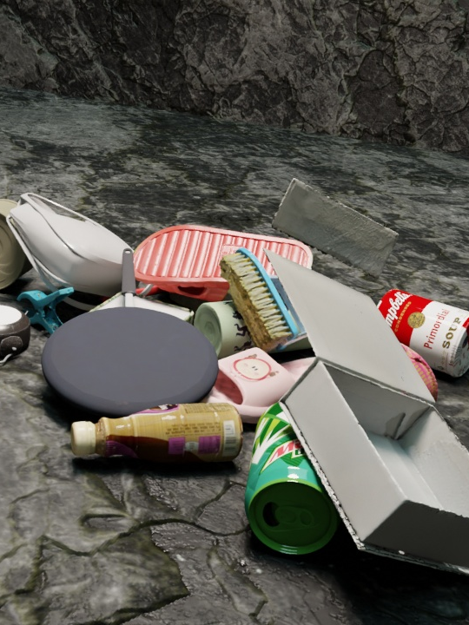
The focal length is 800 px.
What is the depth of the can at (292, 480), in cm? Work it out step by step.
Opposite edges: (260, 418), (327, 545)
Actual span across the line of sight ≈ 13.0 cm
Span in the image = √((327 - 260)² + (545 - 418)²) = 144 px
Depth = focal length · actual span / span in the image = 800 · 13.0 / 144 = 72.2 cm
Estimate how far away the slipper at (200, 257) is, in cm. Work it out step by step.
Opposite edges: (141, 242), (310, 267)
Actual span across the line of sight ≈ 23.2 cm
Span in the image = √((310 - 141)² + (267 - 242)²) = 171 px
Depth = focal length · actual span / span in the image = 800 · 23.2 / 171 = 108.5 cm
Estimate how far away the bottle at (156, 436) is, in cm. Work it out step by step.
Opposite edges: (71, 434), (242, 431)
Actual span across the line of sight ≈ 16.9 cm
Span in the image = √((242 - 71)² + (434 - 431)²) = 171 px
Depth = focal length · actual span / span in the image = 800 · 16.9 / 171 = 79.1 cm
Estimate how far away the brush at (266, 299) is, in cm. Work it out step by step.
Opposite edges: (231, 253), (284, 348)
Actual span across the line of sight ≈ 13.5 cm
Span in the image = √((284 - 231)² + (348 - 253)²) = 109 px
Depth = focal length · actual span / span in the image = 800 · 13.5 / 109 = 99.1 cm
